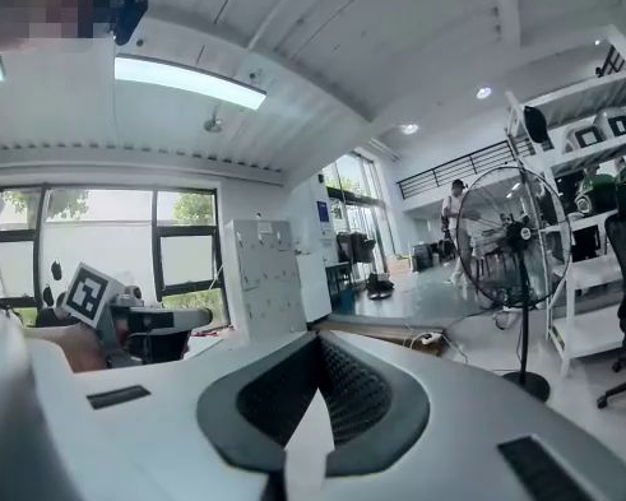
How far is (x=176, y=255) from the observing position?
8.189 feet

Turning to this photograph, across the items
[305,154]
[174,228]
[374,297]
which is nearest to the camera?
[174,228]

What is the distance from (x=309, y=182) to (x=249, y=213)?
1656 millimetres

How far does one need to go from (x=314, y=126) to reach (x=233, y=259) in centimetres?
206.6

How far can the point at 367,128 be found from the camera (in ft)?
7.06

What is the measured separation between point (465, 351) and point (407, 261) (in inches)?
172.24

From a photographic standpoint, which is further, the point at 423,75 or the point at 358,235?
the point at 358,235

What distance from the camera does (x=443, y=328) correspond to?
5.778 ft

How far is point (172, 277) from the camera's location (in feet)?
7.96

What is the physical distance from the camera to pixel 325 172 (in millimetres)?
4901

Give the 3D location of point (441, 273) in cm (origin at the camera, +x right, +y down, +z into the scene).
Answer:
(320.4, 61.7, 427.7)

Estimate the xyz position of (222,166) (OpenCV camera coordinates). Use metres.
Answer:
(-1.404, -1.276, 2.657)

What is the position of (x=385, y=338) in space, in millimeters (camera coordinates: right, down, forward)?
(790, 978, 1964)

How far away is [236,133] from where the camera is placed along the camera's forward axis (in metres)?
2.14

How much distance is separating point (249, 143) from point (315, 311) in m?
2.68

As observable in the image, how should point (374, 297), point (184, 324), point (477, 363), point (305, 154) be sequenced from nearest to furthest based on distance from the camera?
point (184, 324) → point (477, 363) → point (305, 154) → point (374, 297)

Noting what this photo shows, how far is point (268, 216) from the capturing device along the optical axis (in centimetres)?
323.3

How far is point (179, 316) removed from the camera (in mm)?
207

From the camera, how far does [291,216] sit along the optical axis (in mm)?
3561

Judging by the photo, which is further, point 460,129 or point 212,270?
point 460,129

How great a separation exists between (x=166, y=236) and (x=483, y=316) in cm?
396.7

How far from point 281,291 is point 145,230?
2123 mm

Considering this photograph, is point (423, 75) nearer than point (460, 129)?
Yes
